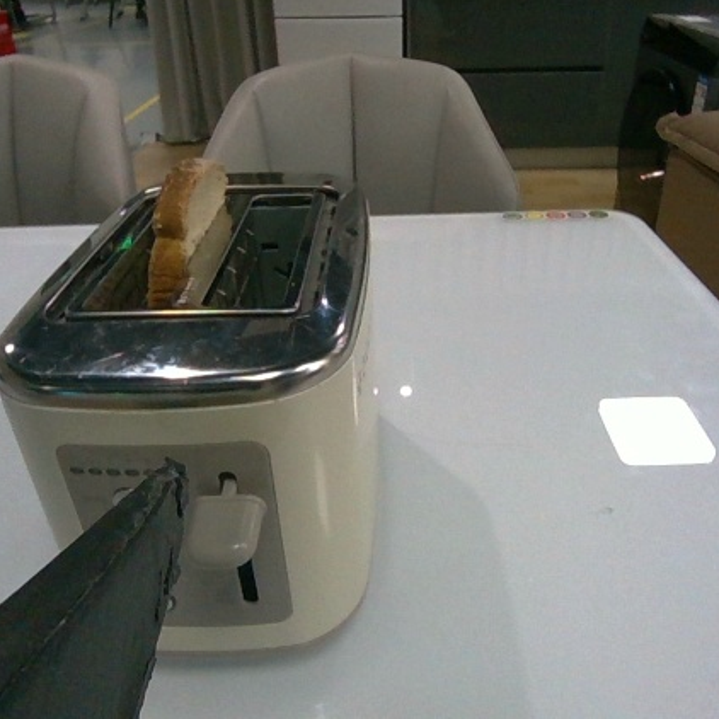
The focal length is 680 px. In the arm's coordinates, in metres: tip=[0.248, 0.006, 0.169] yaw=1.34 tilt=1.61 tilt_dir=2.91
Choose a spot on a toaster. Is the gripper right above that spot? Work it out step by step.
Toaster: pixel (246, 387)
Spot straight below the gripper: below the image
Gap right in the image ≈ -0.061 m
Gap up in the image ≈ 0.132 m
Image right, in the arm's axes = (cos(yaw), sin(yaw)) = (cos(1.34), sin(1.34)) = (0.229, 0.973)
Image up, in the arm's axes = (-sin(yaw), cos(yaw)) = (-0.973, 0.229)
Move = gap right · image right + gap up · image up = -0.061 · (0.229, 0.973) + 0.132 · (-0.973, 0.229) = (-0.142, -0.029) m
Goal = tip + move = (0.248, 0.006) + (-0.142, -0.029) = (0.106, -0.023) m
Distance to move = √((-0.142)² + (-0.029)²) = 0.145 m
Lined up (within 0.02 m)? 0.145 ≥ 0.02, so no
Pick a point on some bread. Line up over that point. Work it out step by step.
Bread: pixel (193, 225)
Spot straight below the gripper: below the image
Gap right in the image ≈ -0.104 m
Gap up in the image ≈ 0.240 m
Image right, in the arm's axes = (cos(yaw), sin(yaw)) = (cos(1.34), sin(1.34)) = (0.229, 0.973)
Image up, in the arm's axes = (-sin(yaw), cos(yaw)) = (-0.973, 0.229)
Move = gap right · image right + gap up · image up = -0.104 · (0.229, 0.973) + 0.240 · (-0.973, 0.229) = (-0.257, -0.046) m
Goal = tip + move = (0.248, 0.006) + (-0.257, -0.046) = (-0.009, -0.040) m
Distance to move = √((-0.257)² + (-0.046)²) = 0.261 m
Already lined up (within 0.02 m)? 0.261 ≥ 0.02, so no
